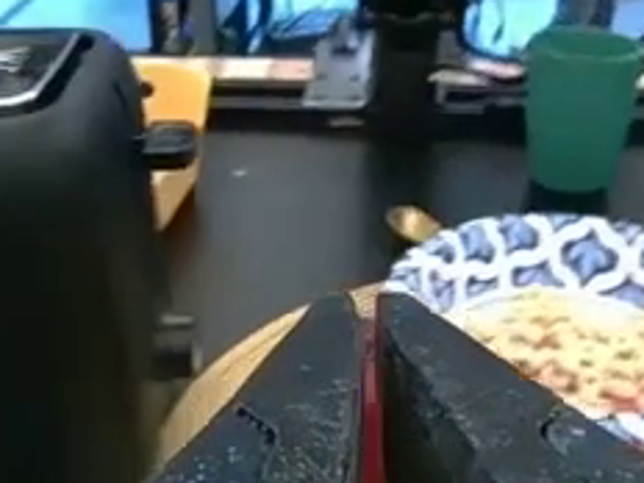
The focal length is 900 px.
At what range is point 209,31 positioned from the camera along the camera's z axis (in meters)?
2.18

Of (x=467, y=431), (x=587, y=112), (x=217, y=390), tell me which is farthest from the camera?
(x=587, y=112)

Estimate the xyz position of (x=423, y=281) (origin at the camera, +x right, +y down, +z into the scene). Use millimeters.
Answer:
(51, 20, 468)

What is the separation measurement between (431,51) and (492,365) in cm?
66.6

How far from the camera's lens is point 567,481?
64 millimetres

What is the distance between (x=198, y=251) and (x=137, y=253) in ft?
0.73

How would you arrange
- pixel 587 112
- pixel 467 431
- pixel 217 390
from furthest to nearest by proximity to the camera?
1. pixel 587 112
2. pixel 217 390
3. pixel 467 431

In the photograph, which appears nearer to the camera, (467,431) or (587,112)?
(467,431)

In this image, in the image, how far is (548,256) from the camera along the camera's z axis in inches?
19.90

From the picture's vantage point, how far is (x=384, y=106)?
2.428 feet

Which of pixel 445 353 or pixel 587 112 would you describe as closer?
pixel 445 353

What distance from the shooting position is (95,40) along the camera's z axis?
0.36 m

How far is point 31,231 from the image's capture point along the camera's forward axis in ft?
0.95

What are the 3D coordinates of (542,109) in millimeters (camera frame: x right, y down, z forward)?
(149, -90, 613)

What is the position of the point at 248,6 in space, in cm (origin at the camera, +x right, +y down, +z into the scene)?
(-25.0, -79.0, 296.9)

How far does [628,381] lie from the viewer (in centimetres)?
42.9

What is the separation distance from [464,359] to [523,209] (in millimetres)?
550

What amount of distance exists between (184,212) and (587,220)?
0.866ft

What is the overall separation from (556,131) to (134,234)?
0.37 meters

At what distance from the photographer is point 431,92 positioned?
2.416 ft

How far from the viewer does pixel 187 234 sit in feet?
1.92

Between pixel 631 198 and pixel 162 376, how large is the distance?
15.31 inches
